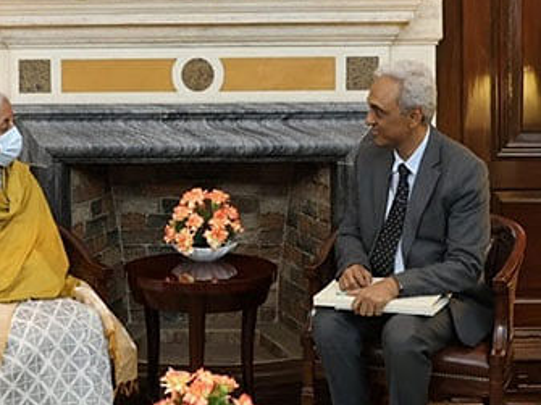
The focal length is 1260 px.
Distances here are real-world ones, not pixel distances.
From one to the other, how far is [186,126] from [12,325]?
130 cm

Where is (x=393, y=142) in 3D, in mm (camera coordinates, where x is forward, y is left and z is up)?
(4341, -419, 204)

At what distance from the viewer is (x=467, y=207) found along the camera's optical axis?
14.0 ft

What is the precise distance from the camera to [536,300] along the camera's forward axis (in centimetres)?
524

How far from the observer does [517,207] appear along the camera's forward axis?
5199 mm

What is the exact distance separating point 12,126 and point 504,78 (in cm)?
203

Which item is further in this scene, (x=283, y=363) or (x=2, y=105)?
(x=283, y=363)

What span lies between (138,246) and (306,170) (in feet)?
2.73

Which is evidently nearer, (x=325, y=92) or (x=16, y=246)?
(x=16, y=246)

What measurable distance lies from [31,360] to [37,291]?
0.33 meters

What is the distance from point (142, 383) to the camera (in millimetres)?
4941

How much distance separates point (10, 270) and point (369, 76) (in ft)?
5.51

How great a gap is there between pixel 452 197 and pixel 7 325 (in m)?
1.53

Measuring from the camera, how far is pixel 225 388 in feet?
10.0

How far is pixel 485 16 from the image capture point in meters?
5.10

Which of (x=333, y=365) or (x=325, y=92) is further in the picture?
(x=325, y=92)

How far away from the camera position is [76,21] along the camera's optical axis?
491 cm

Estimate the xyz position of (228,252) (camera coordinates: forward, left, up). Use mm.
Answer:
(4782, 159, -190)

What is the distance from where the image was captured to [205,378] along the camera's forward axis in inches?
120

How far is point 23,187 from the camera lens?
436 centimetres

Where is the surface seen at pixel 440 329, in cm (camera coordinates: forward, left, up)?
(416, -55, -42)
